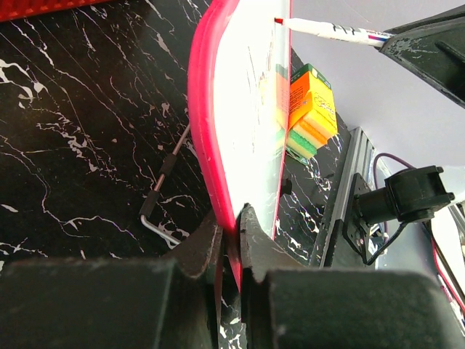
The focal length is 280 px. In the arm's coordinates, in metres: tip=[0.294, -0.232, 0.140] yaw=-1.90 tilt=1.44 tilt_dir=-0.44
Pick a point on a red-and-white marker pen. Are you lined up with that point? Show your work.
Red-and-white marker pen: pixel (323, 29)
Spot straight below the gripper: (229, 213)
Gap right in the image ≈ 0.043 m
Gap up in the image ≈ 0.141 m
Image right, in the arm's axes = (cos(yaw), sin(yaw)) = (cos(-1.90), sin(-1.90)) = (-0.323, -0.946)
Image up, in the arm's axes = (-sin(yaw), cos(yaw)) = (0.946, -0.323)
Move = gap right × image right + gap up × image up = 0.043 × (-0.323, -0.946) + 0.141 × (0.946, -0.323) = (0.119, -0.086) m
Goal = tip + move = (0.294, -0.232) + (0.119, -0.086) = (0.413, -0.318) m
Distance to move = √(0.119² + (-0.086)²) = 0.147 m
Lined up (within 0.02 m)? 0.147 ≥ 0.02, so no
